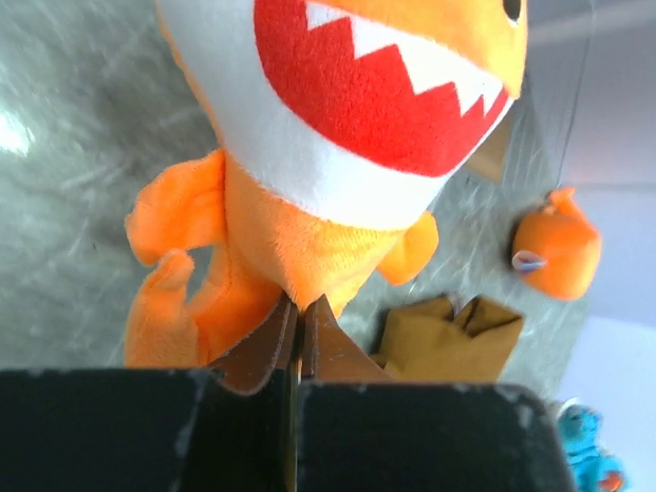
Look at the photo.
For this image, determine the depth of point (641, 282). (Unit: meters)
It's 0.748 m away.
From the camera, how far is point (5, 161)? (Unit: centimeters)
Roughly 18.4 cm.
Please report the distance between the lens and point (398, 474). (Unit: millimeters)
Around 29 mm.
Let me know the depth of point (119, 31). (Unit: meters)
Depth: 0.208 m.
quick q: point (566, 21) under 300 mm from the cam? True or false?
False.
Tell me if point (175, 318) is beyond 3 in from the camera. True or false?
True.
